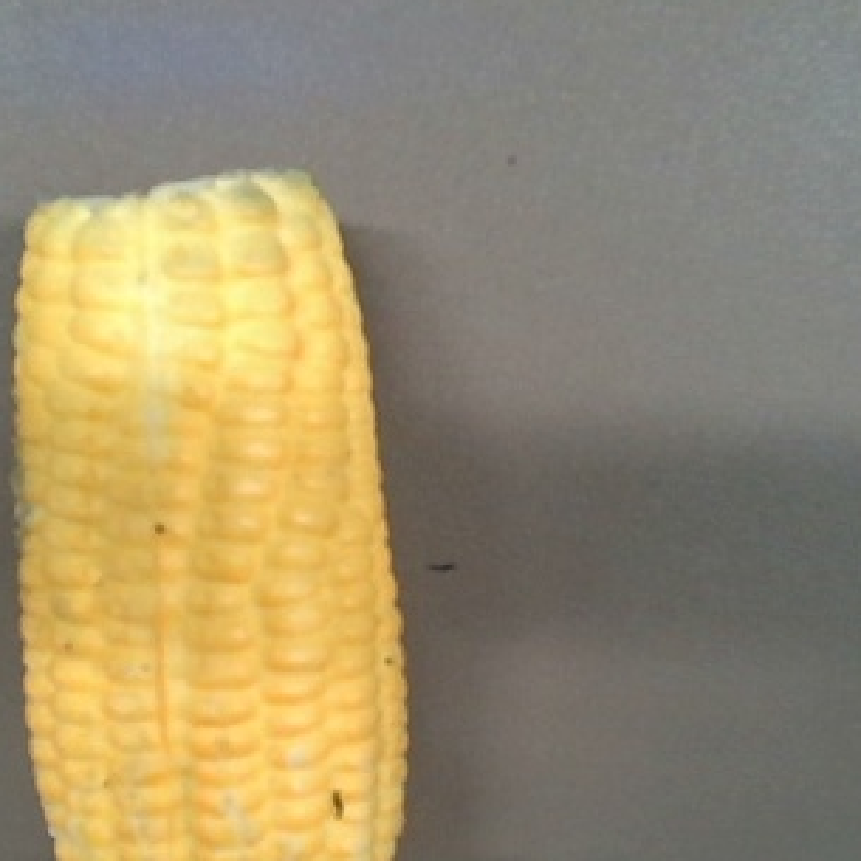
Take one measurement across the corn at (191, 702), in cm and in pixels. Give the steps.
Physical size ≈ 4.2 cm
Opposite edges: (30, 713), (402, 689)
Size in the image = √((402 - 30)² + (713 - 689)²) = 373 px
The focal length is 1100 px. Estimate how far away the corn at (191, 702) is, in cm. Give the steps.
Distance from the camera = focal length · physical size / size in the image = 1100 · 4.2 / 373 = 12.4 cm
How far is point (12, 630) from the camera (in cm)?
16.4
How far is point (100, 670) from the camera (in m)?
0.115
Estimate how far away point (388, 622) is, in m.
0.126
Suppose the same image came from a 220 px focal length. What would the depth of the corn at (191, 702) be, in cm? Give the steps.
Distance from the camera = focal length · physical size / size in the image = 220 · 4.2 / 373 = 2.5 cm
